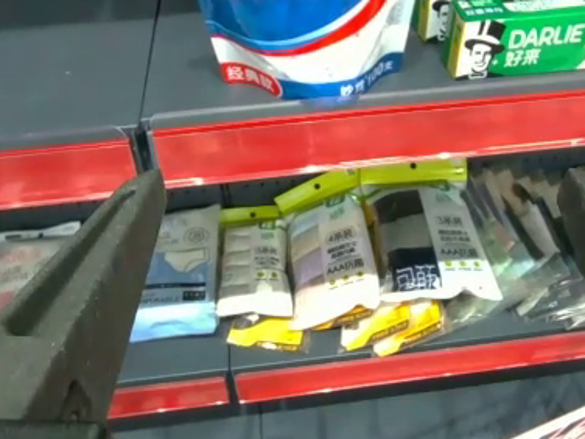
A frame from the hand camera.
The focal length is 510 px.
Comparing pixel (168,36) and pixel (495,30), the more distant object is pixel (168,36).
As the crow flies, pixel (252,170) to pixel (577,72) is 9.4 inches.
From the lens, pixel (31,33) is about 16.5 inches away.
From the lens, pixel (511,332) is about 27.4 inches away.
The range from the camera to pixel (252,170) is 13.1 inches.
Looking through the camera, pixel (380,94) is about 13.0 inches away.
The segment joining pixel (495,30) and pixel (168,36) has a length of 9.5 inches.
